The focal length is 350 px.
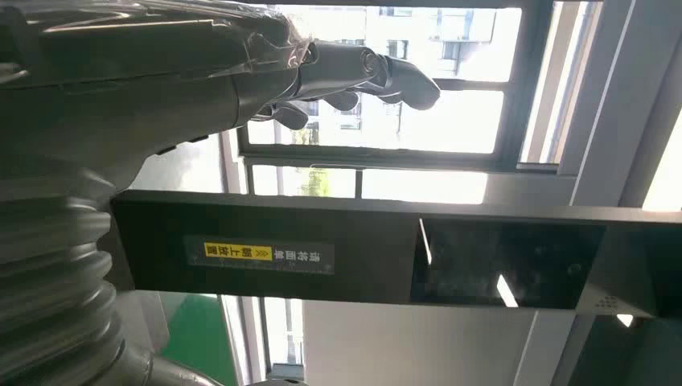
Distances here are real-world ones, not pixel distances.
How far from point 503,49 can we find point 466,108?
0.43 metres

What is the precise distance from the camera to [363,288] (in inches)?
17.89

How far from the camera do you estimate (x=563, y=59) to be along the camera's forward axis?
86.90 inches

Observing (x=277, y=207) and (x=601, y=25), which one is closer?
(x=277, y=207)

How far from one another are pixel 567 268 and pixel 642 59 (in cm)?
217.7

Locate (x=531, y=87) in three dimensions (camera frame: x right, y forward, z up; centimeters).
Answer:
(126.3, 229.1, 71.6)

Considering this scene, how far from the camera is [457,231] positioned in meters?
0.41

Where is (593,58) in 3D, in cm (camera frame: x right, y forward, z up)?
(150.6, 204.7, 81.4)

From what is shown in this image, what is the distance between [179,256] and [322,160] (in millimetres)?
2243

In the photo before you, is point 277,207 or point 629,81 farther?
point 629,81

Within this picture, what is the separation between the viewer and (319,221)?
1.391 ft

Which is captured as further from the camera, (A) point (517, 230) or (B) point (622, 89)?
(B) point (622, 89)

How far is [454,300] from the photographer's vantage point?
1.451ft

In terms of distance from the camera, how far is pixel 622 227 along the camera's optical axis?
1.251ft

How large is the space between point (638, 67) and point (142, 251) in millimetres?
2496

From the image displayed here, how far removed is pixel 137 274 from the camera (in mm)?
504

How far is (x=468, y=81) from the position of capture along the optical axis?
2.35m

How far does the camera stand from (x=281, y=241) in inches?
17.45

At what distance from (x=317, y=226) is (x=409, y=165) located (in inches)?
88.13

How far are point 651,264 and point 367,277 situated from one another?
12.83 inches

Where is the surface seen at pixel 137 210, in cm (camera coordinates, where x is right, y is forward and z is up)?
(-26.8, 45.5, -2.0)
